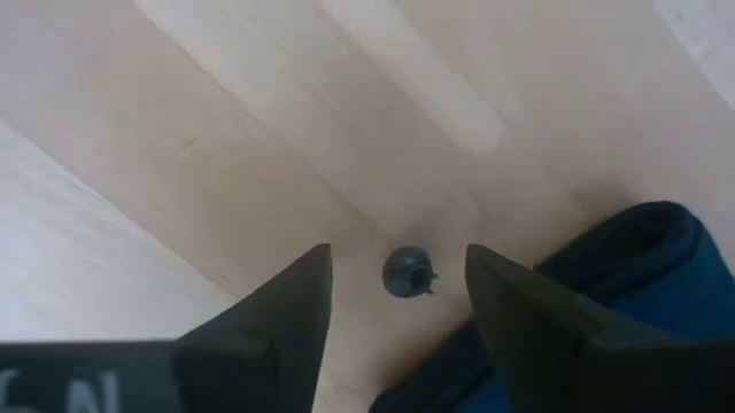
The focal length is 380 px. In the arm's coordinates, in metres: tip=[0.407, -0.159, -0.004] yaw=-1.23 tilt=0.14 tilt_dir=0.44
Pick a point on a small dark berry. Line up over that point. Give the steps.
Small dark berry: at (407, 273)
Spot straight below the gripper: (403, 270)
Error right in the image ~ 0.001 m
Error up in the image ~ 0.001 m
Image right, in the arm's axes = (cos(yaw), sin(yaw)) = (cos(-1.23), sin(-1.23)) = (0.334, -0.942)
Image up, in the arm's axes = (-sin(yaw), cos(yaw)) = (0.942, 0.334)
Move = error right * image right + error up * image up = 0.001 * (0.334, -0.942) + 0.001 * (0.942, 0.334) = (0.001, -0.001) m
Target = tip + move = (0.407, -0.159) + (0.001, -0.001) = (0.408, -0.160) m
Length of the move = sqrt(0.001**2 + (-0.001)**2) = 0.001 m
Already lined up (within 0.02 m)? 0.001 < 0.02, so yes
